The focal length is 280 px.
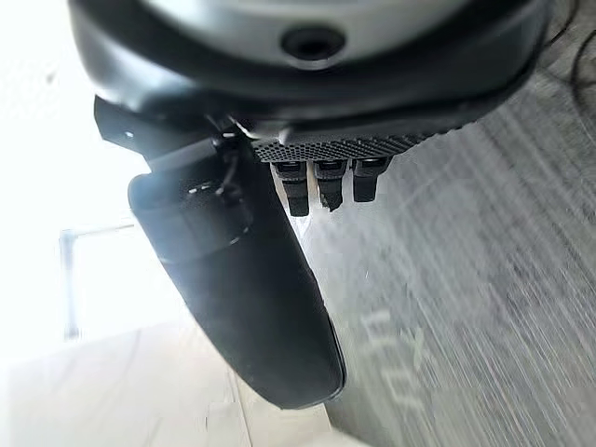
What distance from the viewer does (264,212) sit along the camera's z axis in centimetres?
6.5

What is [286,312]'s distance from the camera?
0.069 m

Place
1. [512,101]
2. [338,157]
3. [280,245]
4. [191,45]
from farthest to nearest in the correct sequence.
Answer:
[512,101]
[338,157]
[280,245]
[191,45]

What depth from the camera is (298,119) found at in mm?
53

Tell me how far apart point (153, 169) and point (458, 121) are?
62 millimetres

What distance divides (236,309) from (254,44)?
0.053 metres

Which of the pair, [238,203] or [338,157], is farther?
[338,157]

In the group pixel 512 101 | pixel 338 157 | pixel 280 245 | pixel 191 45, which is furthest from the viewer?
pixel 512 101

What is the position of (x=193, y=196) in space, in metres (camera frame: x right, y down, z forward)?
(-0.021, -0.008, 0.058)

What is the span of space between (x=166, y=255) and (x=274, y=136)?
0.035 meters

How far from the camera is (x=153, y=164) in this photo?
0.191 feet

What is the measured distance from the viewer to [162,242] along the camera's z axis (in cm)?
6.0

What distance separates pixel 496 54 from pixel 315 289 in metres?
0.061

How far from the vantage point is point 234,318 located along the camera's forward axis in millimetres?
68

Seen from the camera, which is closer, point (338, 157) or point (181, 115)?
point (181, 115)

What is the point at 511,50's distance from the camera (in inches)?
1.71

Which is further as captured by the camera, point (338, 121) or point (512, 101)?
point (512, 101)

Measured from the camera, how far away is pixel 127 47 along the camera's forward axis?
41mm

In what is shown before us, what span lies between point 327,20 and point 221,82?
0.019m

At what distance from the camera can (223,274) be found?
6.4 centimetres

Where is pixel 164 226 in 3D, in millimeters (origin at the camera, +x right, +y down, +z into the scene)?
(-28, -1, 59)

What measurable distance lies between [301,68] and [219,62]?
0.51 inches

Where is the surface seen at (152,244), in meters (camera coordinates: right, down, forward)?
(-0.031, 0.002, 0.061)
